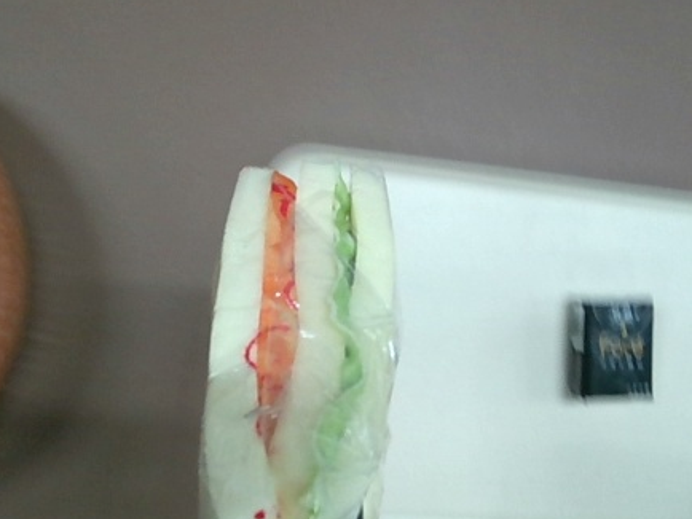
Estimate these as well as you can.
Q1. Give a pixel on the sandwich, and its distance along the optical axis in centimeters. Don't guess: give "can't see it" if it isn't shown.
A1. [297, 382], 14.1cm

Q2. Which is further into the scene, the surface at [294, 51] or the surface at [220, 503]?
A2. The surface at [294, 51]

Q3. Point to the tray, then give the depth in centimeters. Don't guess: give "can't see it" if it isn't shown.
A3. [504, 382], 44.3cm

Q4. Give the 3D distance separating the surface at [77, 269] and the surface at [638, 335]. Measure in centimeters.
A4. 39.3cm

